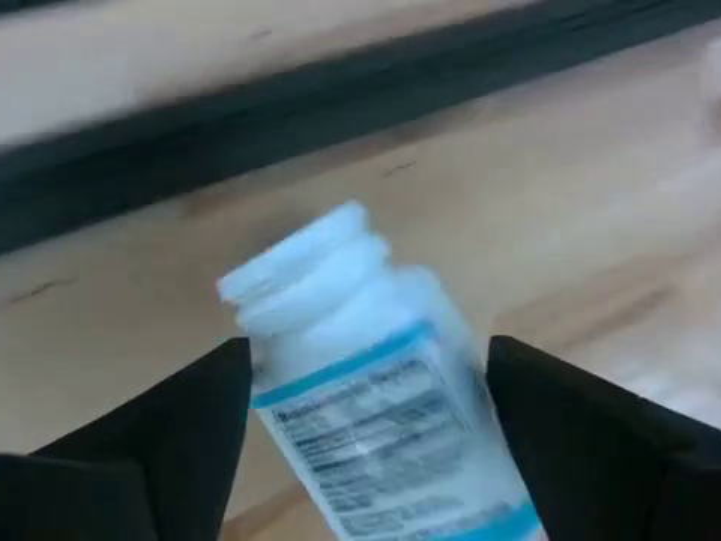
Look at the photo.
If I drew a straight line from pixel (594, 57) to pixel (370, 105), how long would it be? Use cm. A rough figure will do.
9cm
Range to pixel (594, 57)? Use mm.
166mm
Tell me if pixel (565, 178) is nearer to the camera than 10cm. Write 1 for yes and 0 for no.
0
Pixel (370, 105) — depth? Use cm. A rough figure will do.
13cm
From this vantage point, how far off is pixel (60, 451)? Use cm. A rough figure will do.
6cm
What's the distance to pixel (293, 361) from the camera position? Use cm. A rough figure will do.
10cm
